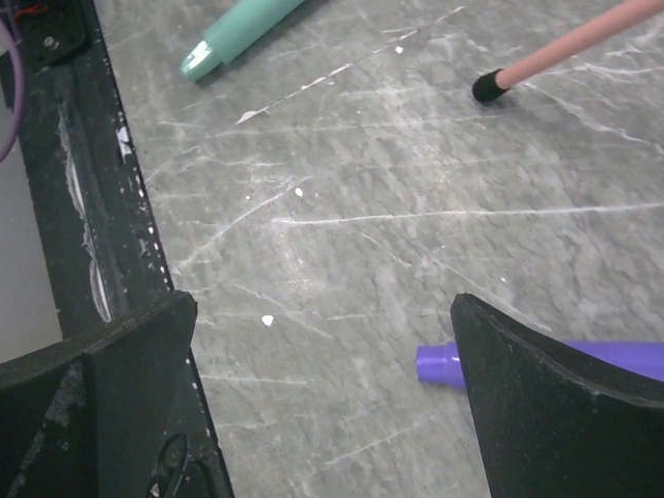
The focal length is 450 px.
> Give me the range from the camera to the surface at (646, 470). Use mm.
57 mm
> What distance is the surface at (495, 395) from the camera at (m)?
0.109 m
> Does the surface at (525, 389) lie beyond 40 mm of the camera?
Yes
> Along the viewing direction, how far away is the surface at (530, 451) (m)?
0.089 m
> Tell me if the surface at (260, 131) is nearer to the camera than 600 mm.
Yes
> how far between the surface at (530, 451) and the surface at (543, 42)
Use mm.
338 mm
